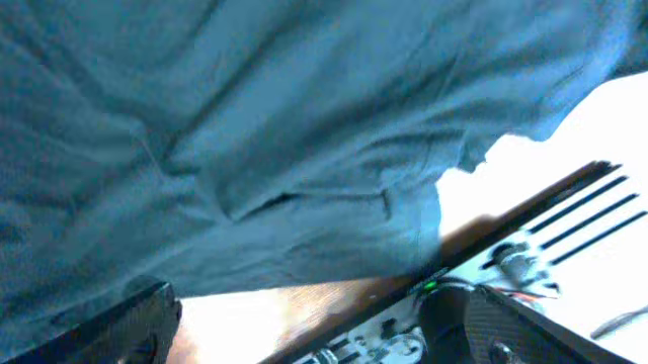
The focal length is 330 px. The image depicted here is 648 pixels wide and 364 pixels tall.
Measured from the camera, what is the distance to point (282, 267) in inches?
13.89

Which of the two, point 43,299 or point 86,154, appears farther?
point 43,299

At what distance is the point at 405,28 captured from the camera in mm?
286

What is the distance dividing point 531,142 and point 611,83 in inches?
3.22

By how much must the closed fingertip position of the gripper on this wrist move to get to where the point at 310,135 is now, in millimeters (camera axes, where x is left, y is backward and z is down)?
(10, -214, -77)

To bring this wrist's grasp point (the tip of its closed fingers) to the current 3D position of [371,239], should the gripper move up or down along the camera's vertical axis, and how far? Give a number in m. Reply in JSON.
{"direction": "down", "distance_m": 0.024}

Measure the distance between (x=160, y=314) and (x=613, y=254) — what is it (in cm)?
41.1

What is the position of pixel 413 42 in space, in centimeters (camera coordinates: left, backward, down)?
(-8.2, -28.9, -12.2)

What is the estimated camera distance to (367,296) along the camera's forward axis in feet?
1.17

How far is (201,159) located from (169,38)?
115 millimetres

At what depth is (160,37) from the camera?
0.991 ft

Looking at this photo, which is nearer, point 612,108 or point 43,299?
point 612,108

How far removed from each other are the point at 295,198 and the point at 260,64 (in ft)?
0.43

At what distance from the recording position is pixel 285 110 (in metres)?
0.31

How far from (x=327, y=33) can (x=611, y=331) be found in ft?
1.39

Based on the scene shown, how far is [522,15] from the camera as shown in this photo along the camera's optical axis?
0.28m

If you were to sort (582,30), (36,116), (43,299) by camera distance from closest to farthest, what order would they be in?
1. (582,30)
2. (36,116)
3. (43,299)

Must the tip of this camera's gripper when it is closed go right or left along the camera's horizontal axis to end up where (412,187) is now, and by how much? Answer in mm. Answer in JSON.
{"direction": "right", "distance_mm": 88}

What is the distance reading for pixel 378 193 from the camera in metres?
0.31

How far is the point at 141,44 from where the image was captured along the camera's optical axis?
0.30 m

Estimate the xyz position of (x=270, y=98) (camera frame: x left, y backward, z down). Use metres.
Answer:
(0.047, -0.309, -0.078)

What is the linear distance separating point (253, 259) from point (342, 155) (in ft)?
0.49

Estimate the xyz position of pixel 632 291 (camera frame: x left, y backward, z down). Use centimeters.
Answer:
(-31.8, -33.3, 11.3)

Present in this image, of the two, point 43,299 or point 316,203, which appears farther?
point 43,299

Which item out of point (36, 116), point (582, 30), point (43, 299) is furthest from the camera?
point (43, 299)

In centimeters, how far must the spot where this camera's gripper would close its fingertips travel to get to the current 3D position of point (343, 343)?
29.1

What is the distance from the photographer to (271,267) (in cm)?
35.4
